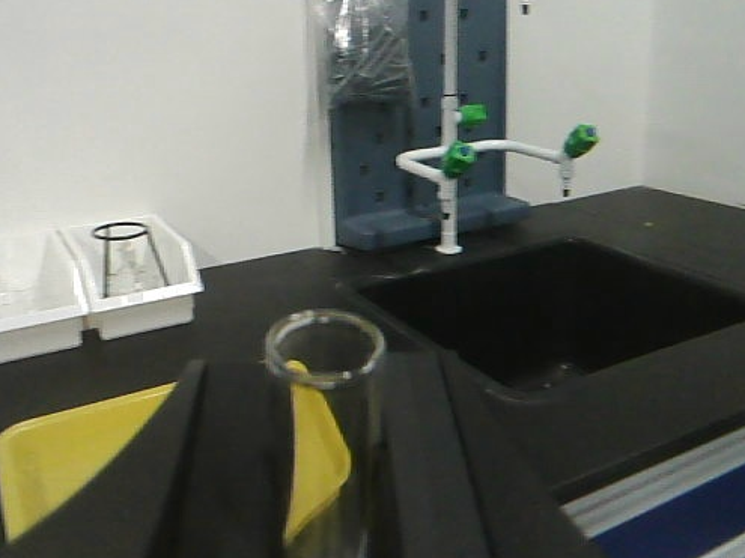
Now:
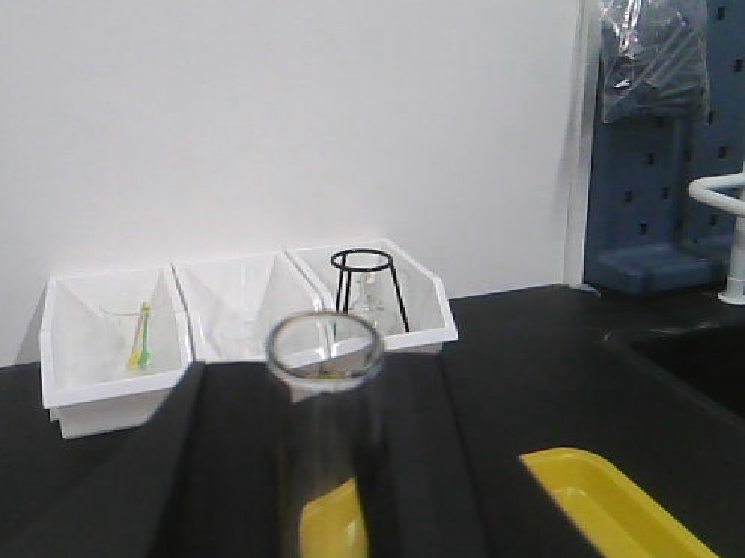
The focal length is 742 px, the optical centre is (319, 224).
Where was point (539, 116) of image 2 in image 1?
[282, 104]
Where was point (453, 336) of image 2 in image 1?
[200, 288]
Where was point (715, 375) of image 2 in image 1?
[428, 309]
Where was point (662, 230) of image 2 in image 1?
[397, 198]
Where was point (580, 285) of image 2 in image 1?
[332, 246]
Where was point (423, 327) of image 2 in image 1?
[176, 282]
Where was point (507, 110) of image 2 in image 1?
[253, 99]
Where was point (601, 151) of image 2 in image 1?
[336, 132]
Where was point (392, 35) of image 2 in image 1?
[140, 35]
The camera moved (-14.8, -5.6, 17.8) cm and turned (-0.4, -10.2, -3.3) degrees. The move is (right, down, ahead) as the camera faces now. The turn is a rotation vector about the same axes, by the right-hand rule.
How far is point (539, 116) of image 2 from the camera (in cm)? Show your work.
In image 1: (282, 104)
Lens distortion: small
With the camera's turn undone = (282, 104) rotated by (0.4, 10.2, 3.3) degrees = (422, 100)
Disparity in x = 422 - 539 = -117 px
Pixels from centre = 422 - 319 = 103 px
Depth = (focal length * move right - pixels from centre * move ahead) / disparity = (742 * (-14.8) - 103 * 17.8) / (-117) = (-10981.6 - 1833.4) / (-117) = -12815 / (-117) = 109.5 cm
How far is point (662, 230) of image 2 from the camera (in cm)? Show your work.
In image 1: (397, 198)
Lens distortion: small
With the camera's turn undone = (397, 198) rotated by (0.4, 10.2, 3.3) degrees = (536, 200)
Disparity in x = 536 - 662 = -126 px
Pixels from centre = 536 - 319 = 217 px
Depth = (focal length * move right - pixels from centre * move ahead) / disparity = (742 * (-14.8) - 217 * 17.8) / (-126) = (-10981.6 - 3862.6) / (-126) = -14844.2 / (-126) = 117.8 cm
